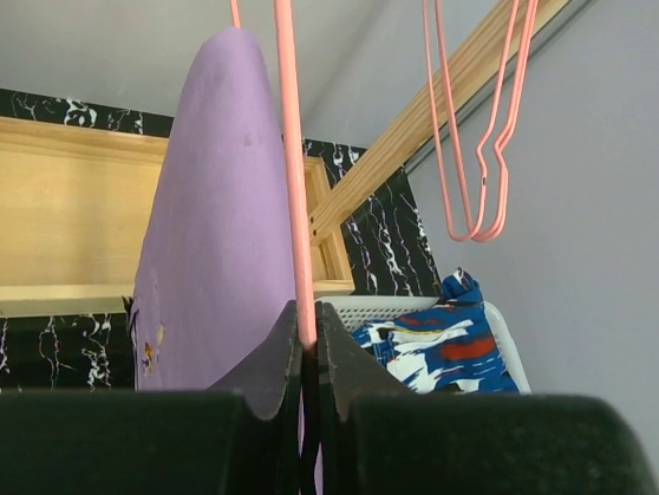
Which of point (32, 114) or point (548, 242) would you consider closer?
point (32, 114)

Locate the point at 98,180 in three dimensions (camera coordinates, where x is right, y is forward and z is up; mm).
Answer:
(-310, 611, 90)

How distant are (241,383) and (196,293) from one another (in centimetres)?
13.3

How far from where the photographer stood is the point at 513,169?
2.490ft

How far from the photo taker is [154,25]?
580 millimetres

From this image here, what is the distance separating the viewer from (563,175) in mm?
687

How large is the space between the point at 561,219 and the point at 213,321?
63.6 centimetres

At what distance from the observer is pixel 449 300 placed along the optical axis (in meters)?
0.643

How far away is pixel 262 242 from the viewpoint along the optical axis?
189 millimetres

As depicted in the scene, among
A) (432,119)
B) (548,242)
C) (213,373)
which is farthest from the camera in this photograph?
(548,242)

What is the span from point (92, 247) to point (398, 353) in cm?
42.6

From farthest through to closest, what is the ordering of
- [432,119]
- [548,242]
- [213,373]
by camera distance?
[548,242] > [432,119] > [213,373]

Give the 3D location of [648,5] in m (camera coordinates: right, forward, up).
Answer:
(0.408, 0.597, 0.310)

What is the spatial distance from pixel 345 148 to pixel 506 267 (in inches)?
14.40

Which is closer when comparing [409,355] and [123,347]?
[123,347]

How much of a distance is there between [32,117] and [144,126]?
0.480 ft

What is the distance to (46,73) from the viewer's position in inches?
24.01

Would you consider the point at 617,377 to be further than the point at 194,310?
Yes

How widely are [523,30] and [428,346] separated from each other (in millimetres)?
429

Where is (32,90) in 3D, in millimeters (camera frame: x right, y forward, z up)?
(-412, 628, 218)

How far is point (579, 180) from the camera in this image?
667mm

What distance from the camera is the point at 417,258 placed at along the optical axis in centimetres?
84.5

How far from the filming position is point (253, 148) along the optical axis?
0.209 m
